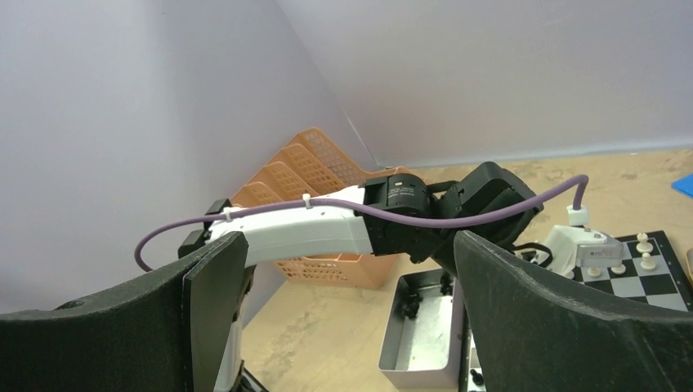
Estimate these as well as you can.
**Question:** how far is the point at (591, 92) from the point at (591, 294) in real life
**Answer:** 74.2 centimeters or so.

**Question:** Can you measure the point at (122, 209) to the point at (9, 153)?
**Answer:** About 20.5 centimeters, straight-line.

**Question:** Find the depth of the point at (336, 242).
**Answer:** Estimated at 35.8 centimeters.

